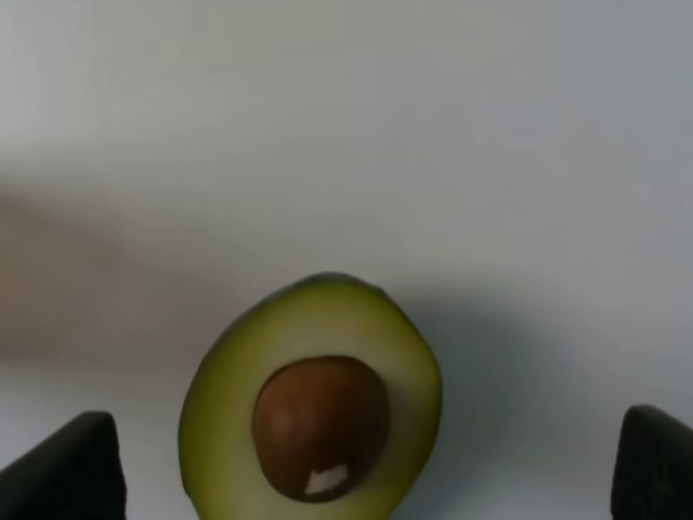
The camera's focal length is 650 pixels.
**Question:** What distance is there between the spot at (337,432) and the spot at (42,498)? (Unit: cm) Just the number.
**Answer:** 7.6

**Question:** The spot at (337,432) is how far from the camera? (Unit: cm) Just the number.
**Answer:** 15.2

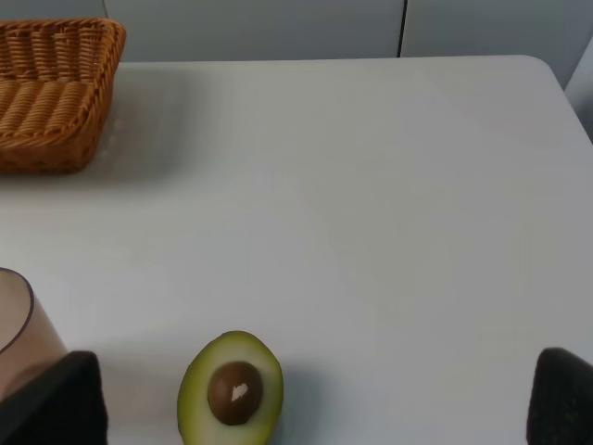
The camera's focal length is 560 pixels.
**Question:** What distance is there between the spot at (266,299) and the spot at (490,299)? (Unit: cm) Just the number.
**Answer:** 17.2

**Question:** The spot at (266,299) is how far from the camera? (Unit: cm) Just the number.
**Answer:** 43.3

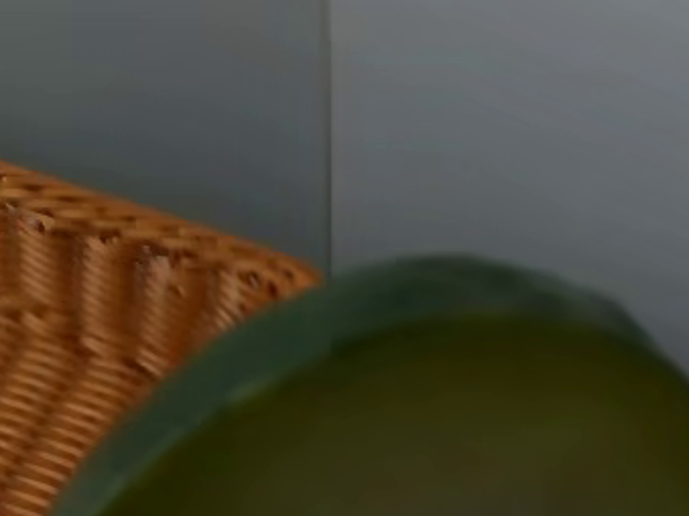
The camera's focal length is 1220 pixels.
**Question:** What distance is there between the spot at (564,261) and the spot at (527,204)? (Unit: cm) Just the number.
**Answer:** 3.9

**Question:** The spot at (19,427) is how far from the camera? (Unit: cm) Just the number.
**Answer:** 43.6

